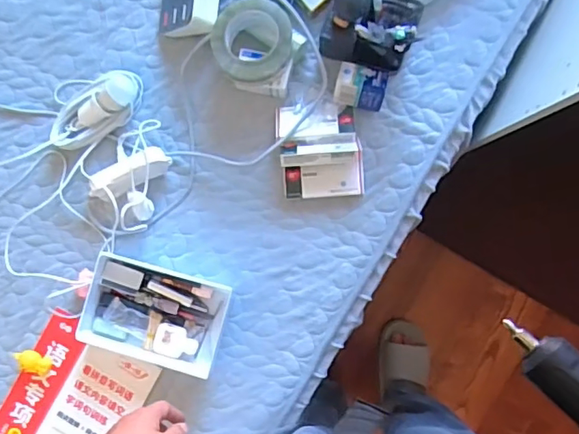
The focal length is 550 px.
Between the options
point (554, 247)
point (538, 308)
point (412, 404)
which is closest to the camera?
point (412, 404)

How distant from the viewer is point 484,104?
0.90 m

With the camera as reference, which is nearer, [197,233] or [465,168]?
[197,233]

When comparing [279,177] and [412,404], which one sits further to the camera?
[412,404]

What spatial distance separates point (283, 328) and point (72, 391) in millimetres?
365

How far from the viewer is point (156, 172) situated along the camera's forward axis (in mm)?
879

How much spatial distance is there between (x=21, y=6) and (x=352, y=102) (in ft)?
1.92

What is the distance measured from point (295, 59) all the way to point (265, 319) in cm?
42.3

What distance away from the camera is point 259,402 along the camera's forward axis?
845 millimetres

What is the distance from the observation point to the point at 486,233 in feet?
5.17

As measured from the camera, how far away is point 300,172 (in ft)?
2.88

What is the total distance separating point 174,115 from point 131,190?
15.1cm

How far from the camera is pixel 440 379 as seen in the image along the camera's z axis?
1.36 metres

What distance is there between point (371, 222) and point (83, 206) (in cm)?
47.1

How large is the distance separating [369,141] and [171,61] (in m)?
0.35

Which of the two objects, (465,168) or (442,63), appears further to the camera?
(465,168)

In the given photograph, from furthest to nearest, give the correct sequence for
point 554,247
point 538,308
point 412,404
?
point 554,247, point 538,308, point 412,404

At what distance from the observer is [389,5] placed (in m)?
0.88

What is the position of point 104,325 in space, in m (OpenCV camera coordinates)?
(-0.300, 0.177, 0.857)

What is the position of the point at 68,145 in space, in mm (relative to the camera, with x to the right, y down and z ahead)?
(-367, -119, 887)

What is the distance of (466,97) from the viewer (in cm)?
88.4

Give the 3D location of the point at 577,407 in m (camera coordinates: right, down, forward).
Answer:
(0.181, 0.121, 0.358)

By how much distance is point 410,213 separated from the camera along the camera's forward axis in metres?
0.89
